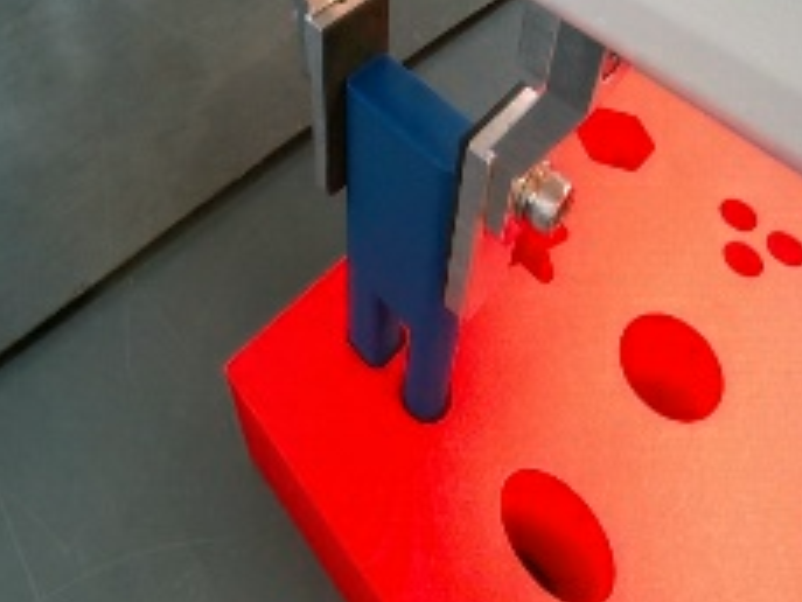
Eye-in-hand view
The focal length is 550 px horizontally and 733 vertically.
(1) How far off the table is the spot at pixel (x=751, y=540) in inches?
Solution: It's 2.0 inches up.
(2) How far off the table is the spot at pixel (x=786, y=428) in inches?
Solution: Its height is 2.0 inches.
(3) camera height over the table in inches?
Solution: It's 8.3 inches up.
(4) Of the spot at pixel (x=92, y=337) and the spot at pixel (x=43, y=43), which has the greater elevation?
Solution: It's the spot at pixel (x=43, y=43).
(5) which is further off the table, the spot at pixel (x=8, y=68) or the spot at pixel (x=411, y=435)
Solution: The spot at pixel (x=8, y=68) is higher.
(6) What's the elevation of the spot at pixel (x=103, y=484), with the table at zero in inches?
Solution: It's 0.0 inches up.
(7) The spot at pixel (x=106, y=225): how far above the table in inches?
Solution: Its height is 0.8 inches.
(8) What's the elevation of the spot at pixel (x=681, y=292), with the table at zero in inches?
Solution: It's 2.0 inches up.
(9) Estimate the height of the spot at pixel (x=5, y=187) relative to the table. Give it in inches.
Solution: Its height is 1.8 inches.
